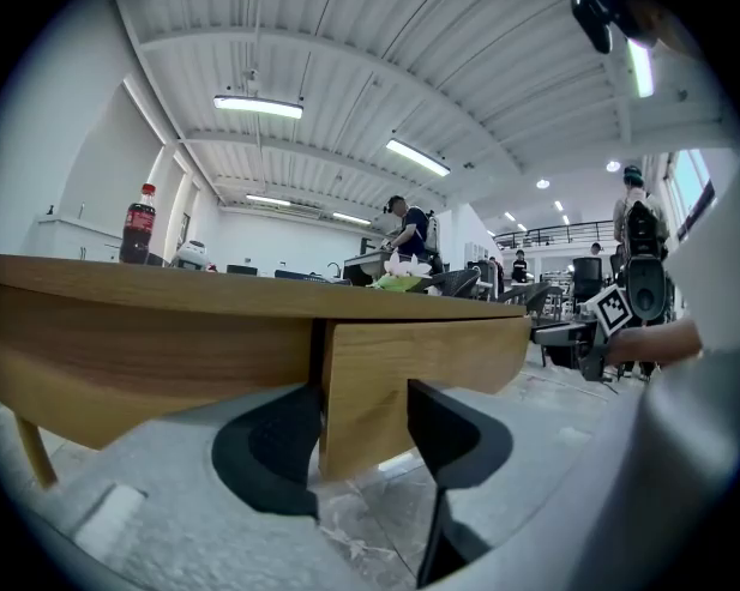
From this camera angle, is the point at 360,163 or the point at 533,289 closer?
the point at 533,289

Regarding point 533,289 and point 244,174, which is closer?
point 533,289

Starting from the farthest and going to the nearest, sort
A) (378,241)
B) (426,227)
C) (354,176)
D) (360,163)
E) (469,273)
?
(378,241) → (354,176) → (360,163) → (426,227) → (469,273)

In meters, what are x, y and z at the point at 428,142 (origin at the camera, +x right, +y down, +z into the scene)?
(0.958, -2.491, 2.340)

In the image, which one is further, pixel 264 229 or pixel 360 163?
pixel 264 229

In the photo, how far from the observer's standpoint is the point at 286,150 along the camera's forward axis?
243.3cm

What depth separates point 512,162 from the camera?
2100mm

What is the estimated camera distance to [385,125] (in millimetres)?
2099

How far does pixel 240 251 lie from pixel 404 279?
18.923ft

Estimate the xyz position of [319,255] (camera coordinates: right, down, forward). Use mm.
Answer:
(-1547, -1218, 5386)

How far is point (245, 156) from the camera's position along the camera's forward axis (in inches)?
107.21

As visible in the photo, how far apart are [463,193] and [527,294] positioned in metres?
3.19

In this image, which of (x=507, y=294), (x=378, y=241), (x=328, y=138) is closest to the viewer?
(x=507, y=294)

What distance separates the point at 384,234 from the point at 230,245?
4.94 metres

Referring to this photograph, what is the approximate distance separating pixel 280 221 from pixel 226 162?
226.7 cm

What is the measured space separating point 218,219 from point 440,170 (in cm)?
581.8

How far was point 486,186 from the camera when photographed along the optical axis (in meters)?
2.98

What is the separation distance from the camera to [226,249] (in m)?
4.32

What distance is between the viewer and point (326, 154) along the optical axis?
273.6 centimetres

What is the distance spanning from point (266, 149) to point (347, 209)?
9.051 ft

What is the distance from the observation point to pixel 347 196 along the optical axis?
14.870 ft

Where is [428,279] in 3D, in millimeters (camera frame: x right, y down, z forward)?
(478, -127, 1434)

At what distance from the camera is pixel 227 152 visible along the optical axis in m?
2.49
